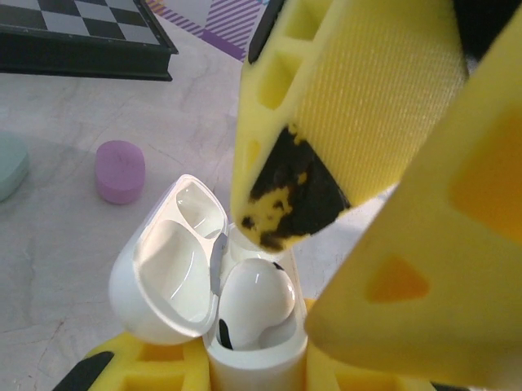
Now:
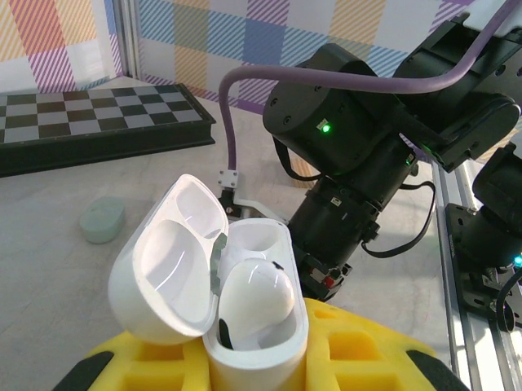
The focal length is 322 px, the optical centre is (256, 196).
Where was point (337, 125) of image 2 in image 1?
moved
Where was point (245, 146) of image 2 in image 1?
[209, 92]
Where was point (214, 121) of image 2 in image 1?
[175, 51]
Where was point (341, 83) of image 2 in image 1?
moved
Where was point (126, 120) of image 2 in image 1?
[44, 18]
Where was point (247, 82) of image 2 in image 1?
[219, 10]
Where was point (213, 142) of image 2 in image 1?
[169, 78]
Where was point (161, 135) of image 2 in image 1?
[99, 54]
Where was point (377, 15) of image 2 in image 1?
out of view
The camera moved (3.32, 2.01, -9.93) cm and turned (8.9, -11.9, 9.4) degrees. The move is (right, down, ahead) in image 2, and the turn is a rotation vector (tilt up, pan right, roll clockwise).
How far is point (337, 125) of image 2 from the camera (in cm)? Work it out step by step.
In image 1: it moved, so can't triangulate
Depth by eye ≈ 19.0 cm
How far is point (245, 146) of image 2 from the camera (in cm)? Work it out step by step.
In image 1: (209, 92)
Lens distortion: small
Corrected for the turn = (209, 92) rotated by (-8.9, 11.9, -9.4) degrees = (265, 149)
Parallax in x = 265 − 245 = 20 px
Pixels from centre = 265 − 256 = 9 px
Depth = (focal length × move right − pixels from centre × move ahead) / parallax = (322 × 3.32 − 9 × (-9.93)) / 20 = (1069.04 − (-89.37)) / 20 = 1158.41 / 20 = 57.9 cm
